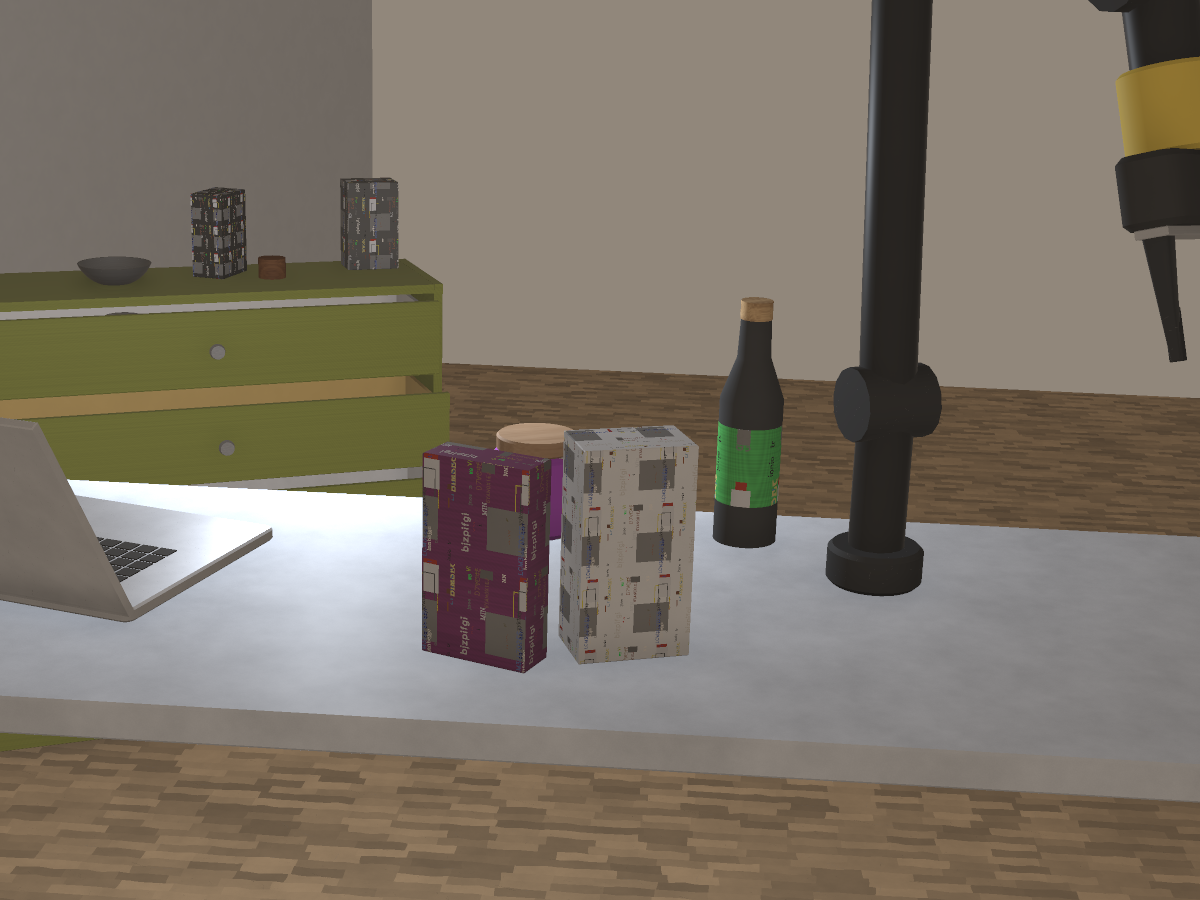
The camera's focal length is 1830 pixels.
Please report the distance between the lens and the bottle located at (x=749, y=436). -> roughly 1.69 metres
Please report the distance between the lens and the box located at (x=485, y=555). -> roughly 1.41 metres
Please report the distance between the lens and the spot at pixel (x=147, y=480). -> roughly 3.16 metres
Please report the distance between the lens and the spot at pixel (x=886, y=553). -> roughly 1.61 metres
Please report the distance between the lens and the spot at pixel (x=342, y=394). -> roughly 3.53 metres
